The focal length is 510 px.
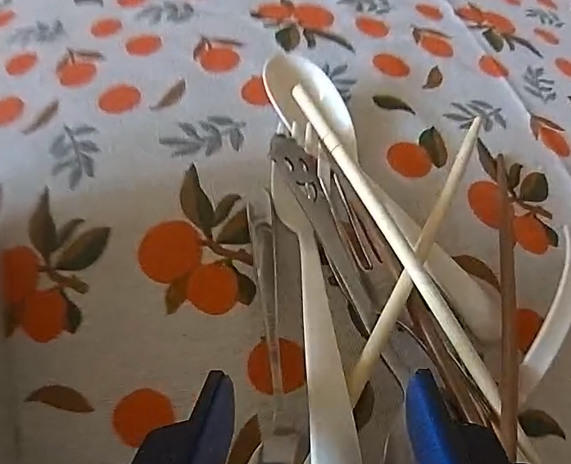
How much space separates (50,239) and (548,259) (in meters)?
0.213

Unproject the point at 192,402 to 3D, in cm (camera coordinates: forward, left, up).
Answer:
(15.8, 3.1, -5.6)

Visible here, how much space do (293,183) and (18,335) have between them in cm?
12.6

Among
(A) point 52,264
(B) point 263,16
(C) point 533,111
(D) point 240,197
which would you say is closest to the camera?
(A) point 52,264

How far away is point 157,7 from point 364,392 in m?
0.248

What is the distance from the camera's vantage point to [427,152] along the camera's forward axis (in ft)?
0.751

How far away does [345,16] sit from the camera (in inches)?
11.40

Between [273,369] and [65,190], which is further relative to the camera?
[65,190]

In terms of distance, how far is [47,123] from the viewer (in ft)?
0.727

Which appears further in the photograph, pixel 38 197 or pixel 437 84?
pixel 437 84

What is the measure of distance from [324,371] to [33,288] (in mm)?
114

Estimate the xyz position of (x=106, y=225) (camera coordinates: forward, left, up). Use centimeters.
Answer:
(19.3, 7.2, 0.3)

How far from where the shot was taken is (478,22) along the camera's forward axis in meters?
0.308

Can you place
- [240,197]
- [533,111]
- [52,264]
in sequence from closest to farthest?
[52,264] < [240,197] < [533,111]

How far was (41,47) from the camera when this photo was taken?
25.4 cm

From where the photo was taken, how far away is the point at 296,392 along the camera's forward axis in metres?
0.163

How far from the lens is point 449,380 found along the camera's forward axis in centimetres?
16.4

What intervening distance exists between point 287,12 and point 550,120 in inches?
6.60

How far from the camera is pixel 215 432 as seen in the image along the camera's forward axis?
0.096 m

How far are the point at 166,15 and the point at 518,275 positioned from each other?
23.8 cm

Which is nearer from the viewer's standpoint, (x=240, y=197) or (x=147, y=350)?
(x=147, y=350)

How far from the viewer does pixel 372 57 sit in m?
0.267

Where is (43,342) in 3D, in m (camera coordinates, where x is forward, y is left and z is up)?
(0.164, 0.088, -0.038)
